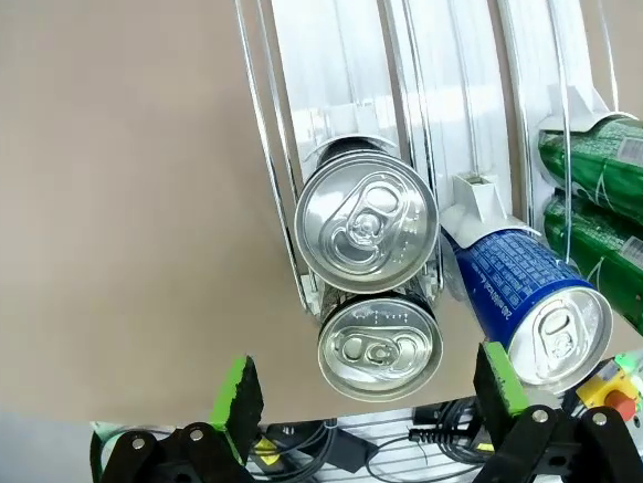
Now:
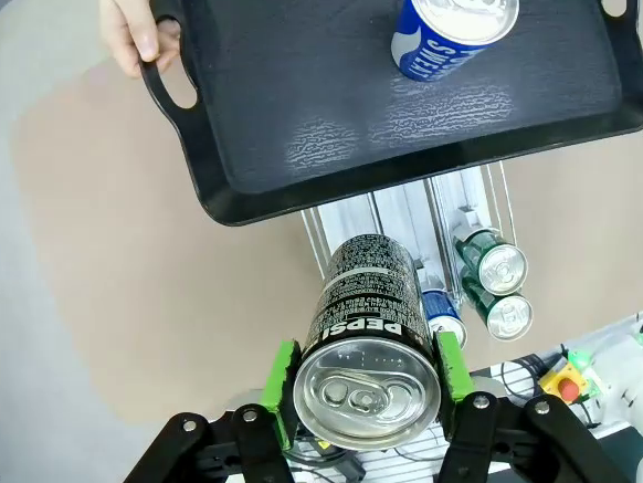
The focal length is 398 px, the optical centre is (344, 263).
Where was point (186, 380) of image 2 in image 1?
[53, 358]
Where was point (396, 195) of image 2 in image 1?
[440, 40]
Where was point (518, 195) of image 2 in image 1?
[634, 93]
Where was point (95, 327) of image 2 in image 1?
out of view
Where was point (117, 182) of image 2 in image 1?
out of view
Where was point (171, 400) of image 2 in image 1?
[40, 385]
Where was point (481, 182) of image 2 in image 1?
[585, 55]
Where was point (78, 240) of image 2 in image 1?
out of view
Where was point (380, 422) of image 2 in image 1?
moved
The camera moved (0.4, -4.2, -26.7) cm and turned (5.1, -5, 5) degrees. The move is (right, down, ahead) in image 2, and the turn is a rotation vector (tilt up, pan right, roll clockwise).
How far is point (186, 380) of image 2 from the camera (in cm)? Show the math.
Match in image 1: (53, 358)
Lens distortion: too large to triangulate
Depth ≈ 60.2 cm
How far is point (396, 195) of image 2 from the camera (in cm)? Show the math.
Match in image 1: (440, 40)
Lens distortion: too large to triangulate
Depth ≈ 49.9 cm
